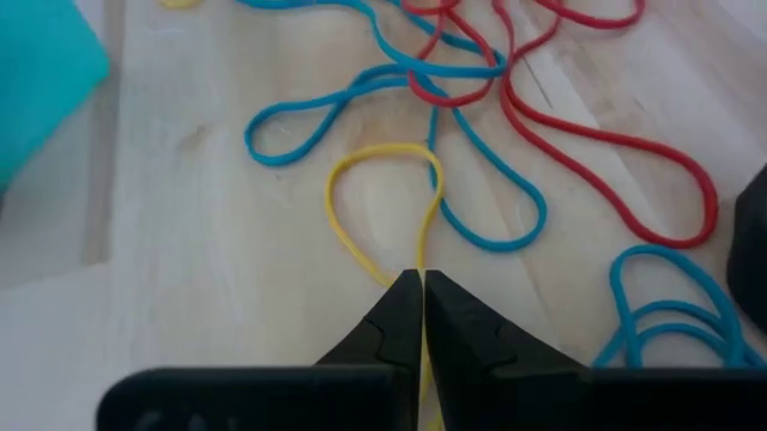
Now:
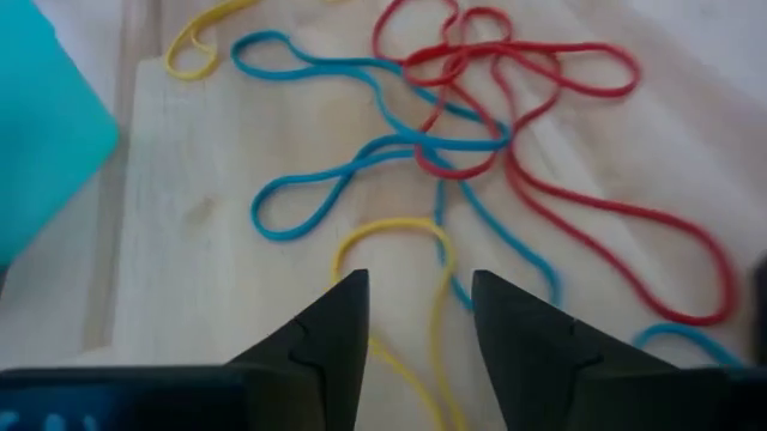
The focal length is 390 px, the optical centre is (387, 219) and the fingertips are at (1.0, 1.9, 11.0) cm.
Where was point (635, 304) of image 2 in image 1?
[618, 228]
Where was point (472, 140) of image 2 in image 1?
[468, 68]
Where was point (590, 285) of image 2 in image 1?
[576, 210]
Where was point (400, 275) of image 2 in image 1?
[392, 198]
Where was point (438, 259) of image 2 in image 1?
[430, 183]
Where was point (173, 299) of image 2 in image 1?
[167, 222]
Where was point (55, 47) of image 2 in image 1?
out of view
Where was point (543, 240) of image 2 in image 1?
[534, 167]
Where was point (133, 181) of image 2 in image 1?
[126, 110]
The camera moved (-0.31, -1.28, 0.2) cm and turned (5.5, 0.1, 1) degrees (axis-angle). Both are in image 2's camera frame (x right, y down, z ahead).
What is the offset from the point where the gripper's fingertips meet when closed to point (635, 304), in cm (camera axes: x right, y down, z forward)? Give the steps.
In image 1: (618, 228)
Lens distortion: small
With the camera's turn undone = (618, 228) rotated by (-5.5, -0.1, -1) degrees = (619, 262)
Parallax in y = 262 − 304 = -42 px
Pixels from centre = 262 − 219 = 43 px
Depth = (focal length × move down − pixels from centre × move ahead) / parallax = (390 × (-1.28) − 43 × 0.2) / (-42) = (-499.2 − 8.6) / (-42) = -507.8 / (-42) = 12.1 cm
Right of the camera = (x − centre x) × depth / focal length = (635 − 387) × 12.1 / 390 = 7.7 cm
Down from the camera = (y − centre y) × depth / focal length = (304 − 219) × 12.1 / 390 = 2.6 cm
Offset = (right, down, depth) − fingertips = (7.7, 2.6, 12.1) − (1.0, 1.9, 11.0) = (6.7, 0.7, 1.1) cm
If I closed now, would that point be between the fingertips? no
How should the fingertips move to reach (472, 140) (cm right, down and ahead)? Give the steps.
In image 1: (468, 68)
Lens distortion: small
With the camera's turn undone = (468, 68) rotated by (-5.5, -0.1, -1) degrees = (462, 108)
Parallax in y = 108 − 140 = -32 px
Pixels from centre = 108 − 219 = -111 px
Depth = (focal length × move down − pixels from centre × move ahead) / parallax = (390 × (-1.28) − (-111) × 0.2) / (-32) = (-499.2 − (-22.2)) / (-32) = -477 / (-32) = 14.9 cm
Right of the camera = (x − centre x) × depth / focal length = (472 − 387) × 14.9 / 390 = 3.2 cm
Down from the camera = (y − centre y) × depth / focal length = (140 − 219) × 14.9 / 390 = -3.0 cm
Offset = (right, down, depth) − fingertips = (3.2, -3.0, 14.9) − (1.0, 1.9, 11.0) = (2.2, -4.9, 3.9) cm
If I closed now, would that point be between the fingertips? no
